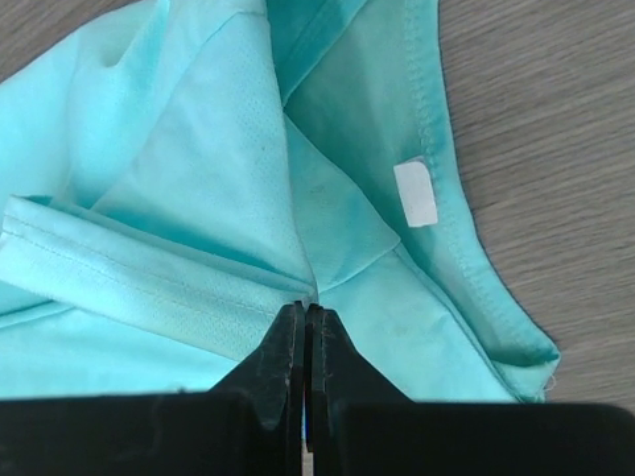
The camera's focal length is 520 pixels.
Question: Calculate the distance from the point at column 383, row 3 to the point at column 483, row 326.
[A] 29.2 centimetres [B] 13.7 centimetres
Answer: B

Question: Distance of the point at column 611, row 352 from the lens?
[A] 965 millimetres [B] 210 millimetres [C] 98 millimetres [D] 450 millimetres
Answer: B

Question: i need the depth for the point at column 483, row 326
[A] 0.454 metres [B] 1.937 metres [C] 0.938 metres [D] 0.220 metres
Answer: D

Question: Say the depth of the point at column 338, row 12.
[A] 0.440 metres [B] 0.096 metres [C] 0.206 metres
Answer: C

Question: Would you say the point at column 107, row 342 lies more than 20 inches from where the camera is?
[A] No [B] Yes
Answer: A

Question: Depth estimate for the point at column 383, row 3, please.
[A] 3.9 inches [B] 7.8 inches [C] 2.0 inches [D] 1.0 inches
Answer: B

